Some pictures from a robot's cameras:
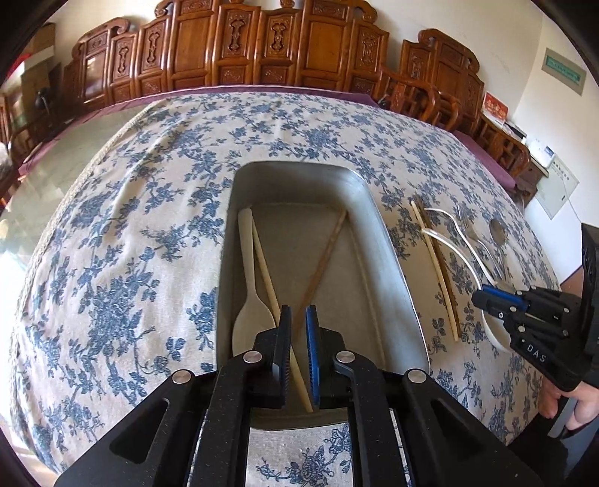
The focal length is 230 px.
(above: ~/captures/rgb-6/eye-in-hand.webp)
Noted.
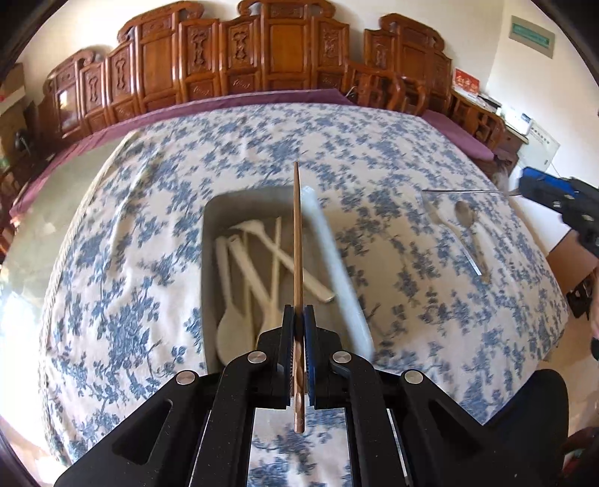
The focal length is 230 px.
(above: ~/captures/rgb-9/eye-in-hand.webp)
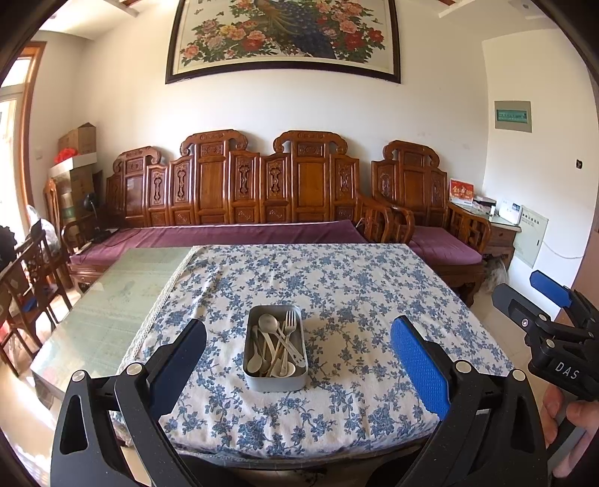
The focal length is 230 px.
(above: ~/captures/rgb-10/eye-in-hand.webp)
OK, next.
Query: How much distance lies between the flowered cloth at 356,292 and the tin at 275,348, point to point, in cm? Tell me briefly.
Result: ~32.4 cm
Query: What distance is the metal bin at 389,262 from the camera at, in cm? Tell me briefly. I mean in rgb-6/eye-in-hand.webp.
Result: About 16.4 cm from the camera.
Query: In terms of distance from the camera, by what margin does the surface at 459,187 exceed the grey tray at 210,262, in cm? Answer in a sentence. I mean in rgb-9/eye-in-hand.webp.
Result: The surface at 459,187 is farther by 17.5 cm.
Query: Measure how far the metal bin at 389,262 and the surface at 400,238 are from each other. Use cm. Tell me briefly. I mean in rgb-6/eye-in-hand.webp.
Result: Roughly 9.7 cm in a straight line.
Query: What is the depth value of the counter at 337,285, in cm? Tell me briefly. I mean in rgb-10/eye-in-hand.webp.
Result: Approximately 72.2 cm.
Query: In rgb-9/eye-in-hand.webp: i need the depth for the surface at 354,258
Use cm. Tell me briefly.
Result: Estimated at 26.6 cm.
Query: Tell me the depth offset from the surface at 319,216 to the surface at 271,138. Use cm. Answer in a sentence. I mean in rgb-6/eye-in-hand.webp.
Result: The surface at 271,138 is farther by 9.7 cm.
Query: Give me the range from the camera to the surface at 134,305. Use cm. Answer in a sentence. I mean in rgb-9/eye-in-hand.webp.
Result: I'd say 21.0 cm.
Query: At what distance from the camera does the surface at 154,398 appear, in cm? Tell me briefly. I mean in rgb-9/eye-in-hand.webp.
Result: 5.2 cm from the camera.
